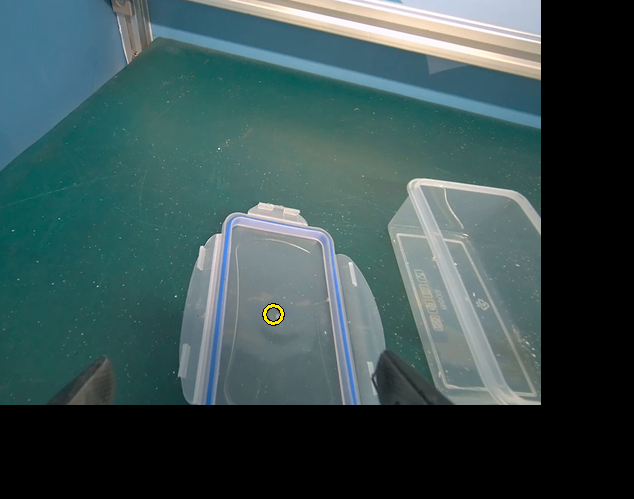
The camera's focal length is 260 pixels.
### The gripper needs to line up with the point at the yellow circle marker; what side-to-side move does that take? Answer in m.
0.020 meters to the right to line up with the point at the yellow circle marker.

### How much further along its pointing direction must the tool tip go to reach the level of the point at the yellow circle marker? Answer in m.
Roughly 0.060 meters.

